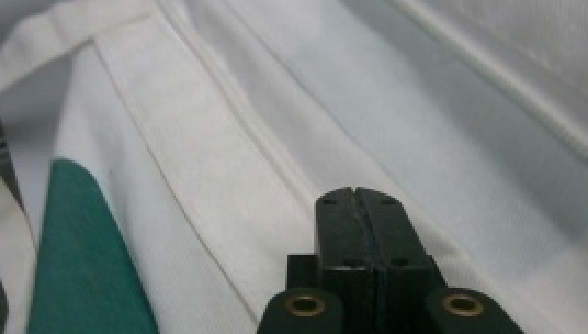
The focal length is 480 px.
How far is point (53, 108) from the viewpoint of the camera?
25.5cm

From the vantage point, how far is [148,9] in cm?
26.6

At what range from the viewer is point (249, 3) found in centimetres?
25.2

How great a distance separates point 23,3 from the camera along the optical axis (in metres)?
0.33

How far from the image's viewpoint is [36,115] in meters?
0.25

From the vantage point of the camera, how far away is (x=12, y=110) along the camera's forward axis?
10.19 inches
